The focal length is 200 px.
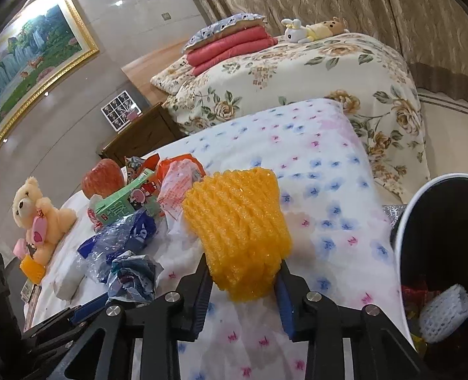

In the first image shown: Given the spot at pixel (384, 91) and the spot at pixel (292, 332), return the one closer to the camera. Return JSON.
{"result": "spot at pixel (292, 332)"}
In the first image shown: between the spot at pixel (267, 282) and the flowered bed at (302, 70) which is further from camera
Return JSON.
{"result": "flowered bed at (302, 70)"}
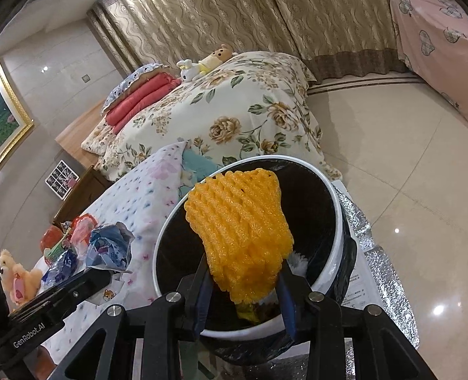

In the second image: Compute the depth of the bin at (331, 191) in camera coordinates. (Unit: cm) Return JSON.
{"result_cm": 15.6}
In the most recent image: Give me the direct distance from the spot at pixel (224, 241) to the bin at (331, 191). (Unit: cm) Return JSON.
{"result_cm": 11.0}
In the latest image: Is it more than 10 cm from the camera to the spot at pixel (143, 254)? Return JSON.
{"result": true}
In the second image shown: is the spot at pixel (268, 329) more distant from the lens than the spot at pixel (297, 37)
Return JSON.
{"result": false}
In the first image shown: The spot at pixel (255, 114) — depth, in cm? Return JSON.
{"result_cm": 31.4}
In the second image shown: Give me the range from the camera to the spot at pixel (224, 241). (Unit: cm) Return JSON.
{"result_cm": 9.4}
